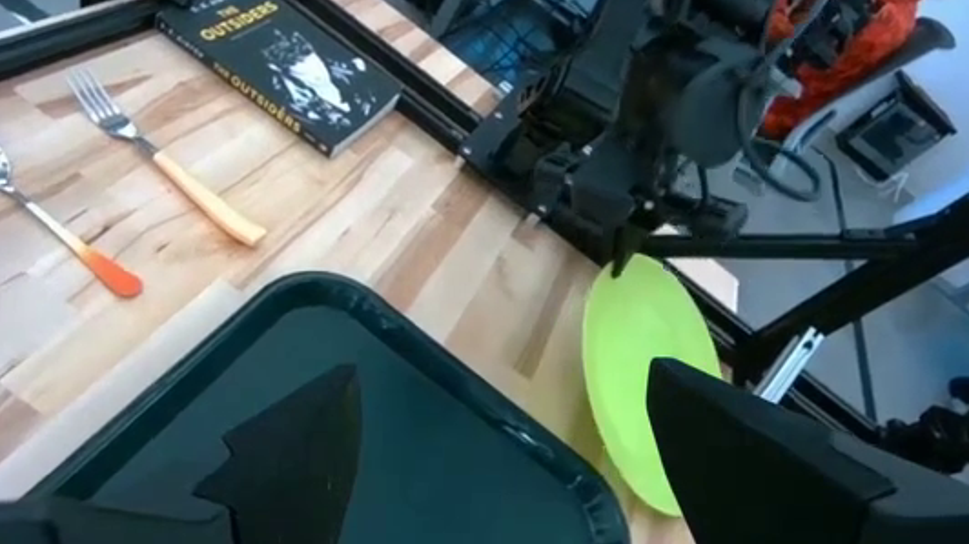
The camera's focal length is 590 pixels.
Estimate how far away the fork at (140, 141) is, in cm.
49.9
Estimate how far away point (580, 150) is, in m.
0.639
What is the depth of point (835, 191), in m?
4.125
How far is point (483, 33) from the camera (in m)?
2.571
